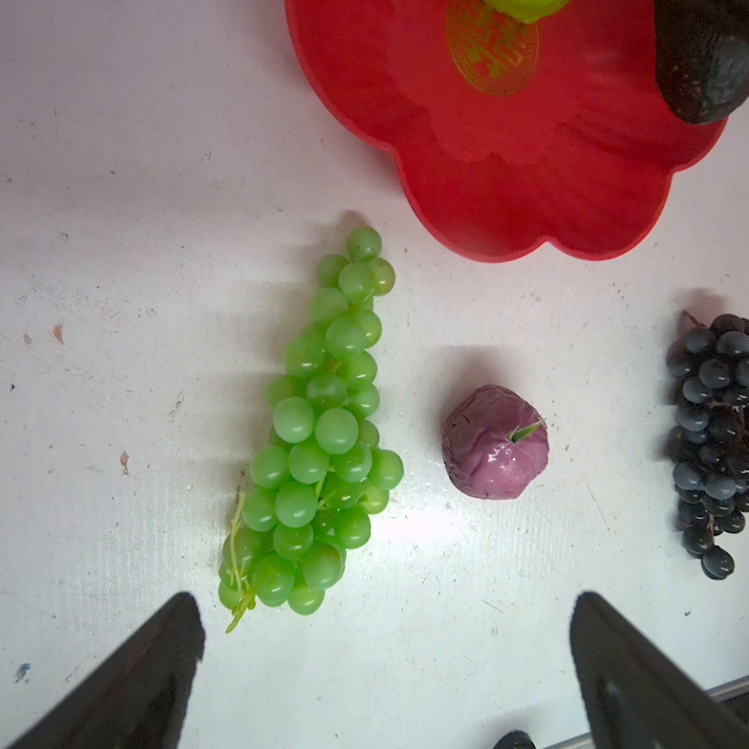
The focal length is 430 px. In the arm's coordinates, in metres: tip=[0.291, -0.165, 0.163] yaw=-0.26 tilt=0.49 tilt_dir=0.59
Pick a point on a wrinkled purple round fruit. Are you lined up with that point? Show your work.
Wrinkled purple round fruit: at (493, 435)
Going straight down, the gripper lands at: (308, 481)
Gap right in the picture ≈ 0.096 m
Gap up in the picture ≈ 0.009 m
Picture right, in the arm's axes = (cos(yaw), sin(yaw)) = (cos(-0.26), sin(-0.26)) = (0.966, -0.257)
Picture up, in the arm's axes = (-sin(yaw), cos(yaw)) = (0.257, 0.966)
Move = gap right × picture right + gap up × picture up = 0.096 × (0.966, -0.257) + 0.009 × (0.257, 0.966) = (0.095, -0.016) m
Target = tip + move = (0.291, -0.165) + (0.095, -0.016) = (0.386, -0.181) m
Length of the move = √(0.095² + (-0.016)²) = 0.096 m
Lined up (within 0.02 m)? 0.096 ≥ 0.02, so no
